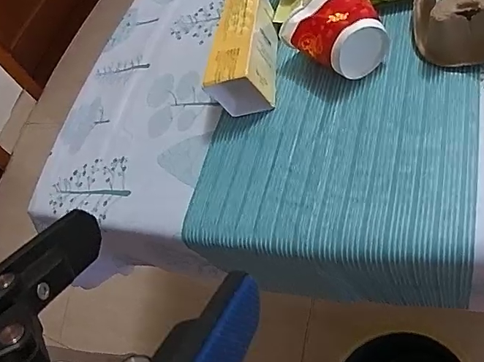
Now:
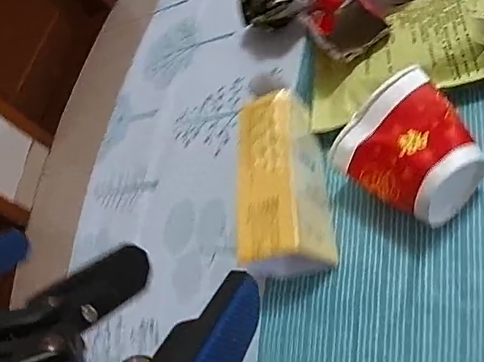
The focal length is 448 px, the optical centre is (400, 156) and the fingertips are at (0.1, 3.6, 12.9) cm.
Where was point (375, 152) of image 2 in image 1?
[311, 24]
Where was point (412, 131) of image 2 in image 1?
[339, 12]
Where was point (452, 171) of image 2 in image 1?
[358, 29]
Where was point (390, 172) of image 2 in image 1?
[319, 36]
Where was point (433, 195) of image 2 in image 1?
[343, 45]
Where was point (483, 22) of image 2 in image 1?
out of view
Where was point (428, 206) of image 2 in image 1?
[339, 54]
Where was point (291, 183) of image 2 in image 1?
[250, 40]
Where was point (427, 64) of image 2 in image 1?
out of view
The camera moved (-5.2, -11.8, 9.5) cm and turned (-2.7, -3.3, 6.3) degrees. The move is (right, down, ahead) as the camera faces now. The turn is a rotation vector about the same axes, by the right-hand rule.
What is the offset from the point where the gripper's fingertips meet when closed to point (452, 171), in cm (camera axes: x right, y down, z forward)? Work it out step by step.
Match in image 1: (358, 29)
Lens distortion: small
With the camera's turn undone = (358, 29) rotated by (2.7, 3.3, -6.3) degrees = (368, 11)
Disparity in y = 11 - 171 = -160 px
Pixels from centre = 11 - 156 = -145 px
Depth = (focal length * move down - pixels from centre * move ahead) / disparity = (448 * (-11.8) - (-145) * 9.5) / (-160) = (-5286.4 - (-1377.5)) / (-160) = -3908.9 / (-160) = 24.4 cm
Right of the camera = (x - centre x) * depth / focal length = (452 - 400) * 24.4 / 448 = 2.8 cm
Down from the camera = (y - centre y) * depth / focal length = (171 - 156) * 24.4 / 448 = 0.8 cm
Offset = (right, down, depth) - fingertips = (2.8, 0.8, 24.4) - (0.1, 3.6, 12.9) = (2.7, -2.8, 11.5) cm
Would the fingertips close on that exact spot? no
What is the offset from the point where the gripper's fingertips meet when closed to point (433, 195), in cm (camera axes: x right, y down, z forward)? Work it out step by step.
Match in image 1: (343, 45)
Lens distortion: small
With the camera's turn undone = (343, 45) rotated by (2.7, 3.3, -6.3) degrees = (355, 29)
Disparity in y = 29 - 195 = -166 px
Pixels from centre = 29 - 156 = -127 px
Depth = (focal length * move down - pixels from centre * move ahead) / disparity = (448 * (-11.8) - (-127) * 9.5) / (-166) = (-5286.4 - (-1206.5)) / (-166) = -4079.9 / (-166) = 24.6 cm
Right of the camera = (x - centre x) * depth / focal length = (433 - 400) * 24.6 / 448 = 1.8 cm
Down from the camera = (y - centre y) * depth / focal length = (195 - 156) * 24.6 / 448 = 2.1 cm
Offset = (right, down, depth) - fingertips = (1.8, 2.1, 24.6) - (0.1, 3.6, 12.9) = (1.7, -1.5, 11.7) cm
Would the fingertips close on that exact spot? no
